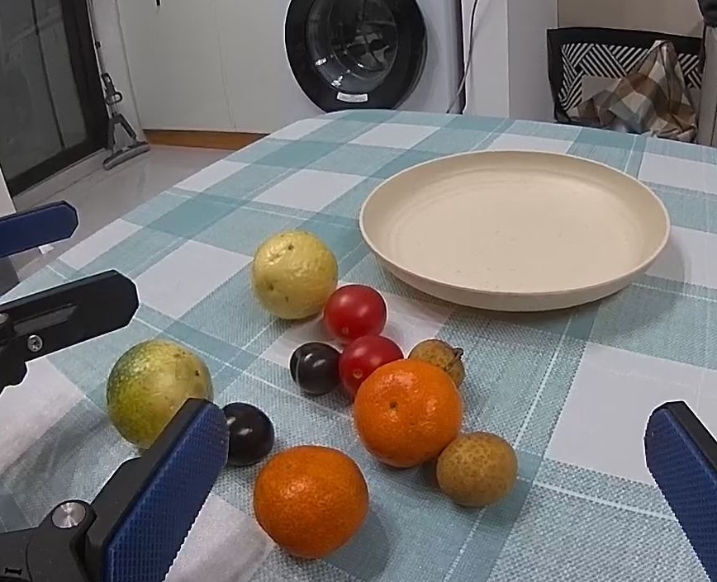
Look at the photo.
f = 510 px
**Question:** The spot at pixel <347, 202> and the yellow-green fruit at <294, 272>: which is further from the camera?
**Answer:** I think the spot at pixel <347, 202>.

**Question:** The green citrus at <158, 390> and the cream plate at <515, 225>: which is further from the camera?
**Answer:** I think the cream plate.

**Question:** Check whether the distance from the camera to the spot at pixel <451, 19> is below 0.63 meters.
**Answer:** No.

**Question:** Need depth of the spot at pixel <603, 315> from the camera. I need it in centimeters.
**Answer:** It's roughly 24.7 centimeters from the lens.

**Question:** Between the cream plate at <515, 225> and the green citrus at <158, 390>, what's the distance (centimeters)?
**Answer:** I get 24.5 centimeters.

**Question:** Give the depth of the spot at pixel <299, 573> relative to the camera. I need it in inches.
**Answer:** Close to 6.3 inches.

